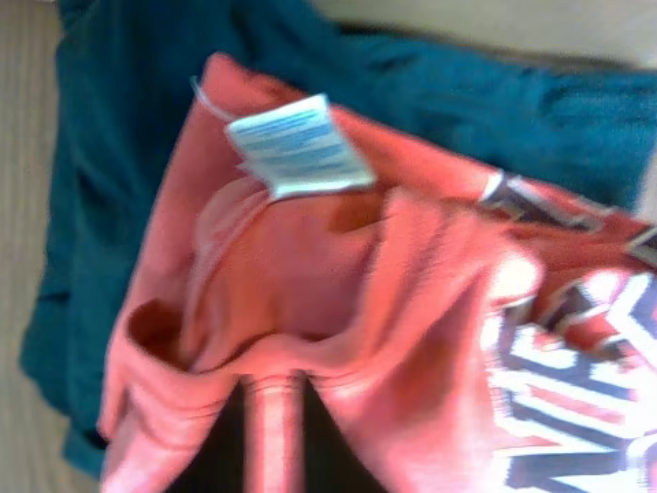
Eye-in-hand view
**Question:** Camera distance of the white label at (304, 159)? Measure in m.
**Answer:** approximately 0.145 m

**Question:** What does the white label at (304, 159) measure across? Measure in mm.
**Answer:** approximately 34 mm

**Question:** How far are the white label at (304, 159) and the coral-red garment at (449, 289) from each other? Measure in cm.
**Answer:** approximately 6.0 cm

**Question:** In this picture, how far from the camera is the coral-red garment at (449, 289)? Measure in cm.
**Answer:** approximately 12.6 cm

